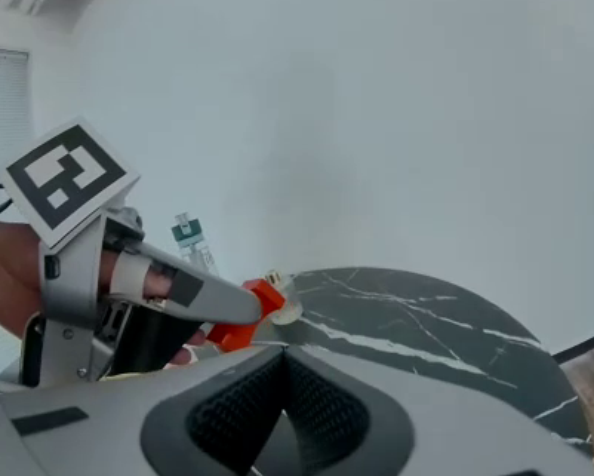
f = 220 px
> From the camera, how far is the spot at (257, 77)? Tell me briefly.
60.9 centimeters from the camera.
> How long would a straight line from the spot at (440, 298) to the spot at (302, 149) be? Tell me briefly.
Looks like 52.9 centimeters.
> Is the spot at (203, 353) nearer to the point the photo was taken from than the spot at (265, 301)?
No.
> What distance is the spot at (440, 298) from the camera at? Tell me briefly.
Estimated at 32.7 centimeters.
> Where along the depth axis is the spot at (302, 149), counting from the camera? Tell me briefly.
64.2 centimeters from the camera.
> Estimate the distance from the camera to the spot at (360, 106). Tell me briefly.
56.4 centimeters from the camera.
